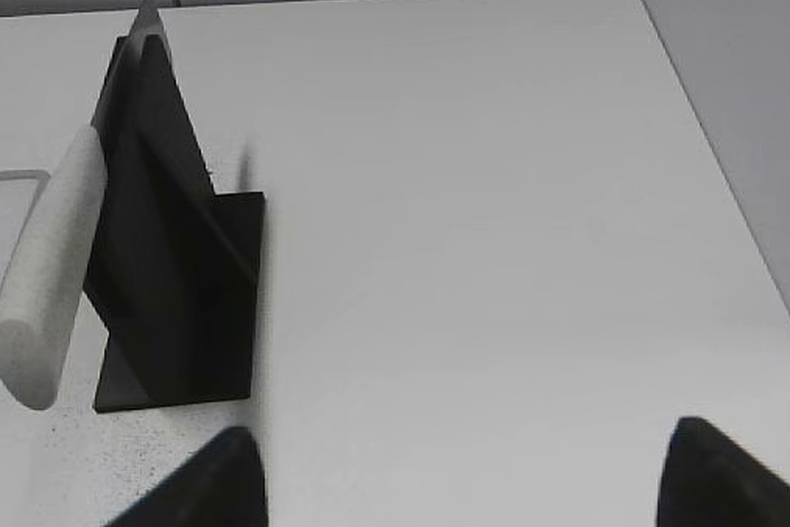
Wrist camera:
Only counting the approach direction, the pale speckled knife handle seen at x=44, y=276 is forward of the fingertip plane by 5.9 inches.
Aligning the TCP with the pale speckled knife handle seen at x=44, y=276 requires a shift to the left.
